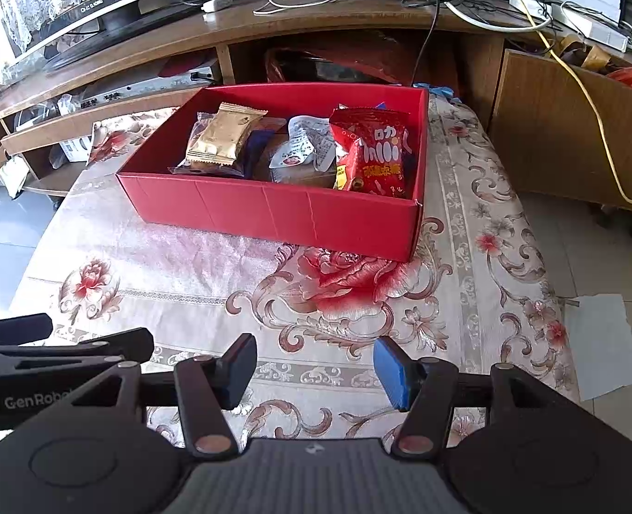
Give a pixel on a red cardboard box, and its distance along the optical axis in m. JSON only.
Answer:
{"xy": [274, 210], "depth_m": 0.268}

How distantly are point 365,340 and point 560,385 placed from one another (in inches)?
6.30

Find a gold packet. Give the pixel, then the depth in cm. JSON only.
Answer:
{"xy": [223, 136], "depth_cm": 29.2}

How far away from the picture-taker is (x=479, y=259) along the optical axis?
0.889 feet

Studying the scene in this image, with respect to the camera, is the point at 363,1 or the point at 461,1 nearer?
the point at 461,1

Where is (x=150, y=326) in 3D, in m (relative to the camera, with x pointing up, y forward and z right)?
(-0.058, 0.264, -0.140)

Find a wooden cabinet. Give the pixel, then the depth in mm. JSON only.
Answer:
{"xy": [565, 126], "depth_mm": 382}

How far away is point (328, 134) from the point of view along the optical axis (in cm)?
31.1

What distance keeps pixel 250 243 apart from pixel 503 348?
23.1 cm

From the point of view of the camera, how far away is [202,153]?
0.951 ft

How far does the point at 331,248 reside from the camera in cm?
29.0

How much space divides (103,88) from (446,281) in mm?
669

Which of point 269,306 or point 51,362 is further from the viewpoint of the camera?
point 269,306

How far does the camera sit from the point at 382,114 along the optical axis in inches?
10.80

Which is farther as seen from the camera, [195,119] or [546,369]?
[195,119]

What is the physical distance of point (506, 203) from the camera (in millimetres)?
303

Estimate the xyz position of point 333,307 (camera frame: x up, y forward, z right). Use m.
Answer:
(-0.039, 0.262, 0.014)

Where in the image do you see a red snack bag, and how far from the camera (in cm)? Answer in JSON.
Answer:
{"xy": [371, 152], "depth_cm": 27.2}

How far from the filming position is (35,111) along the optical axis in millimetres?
569

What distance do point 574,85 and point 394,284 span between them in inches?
15.51

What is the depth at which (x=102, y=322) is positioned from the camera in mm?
269

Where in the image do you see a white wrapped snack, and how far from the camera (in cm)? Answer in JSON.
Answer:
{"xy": [306, 149], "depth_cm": 29.3}
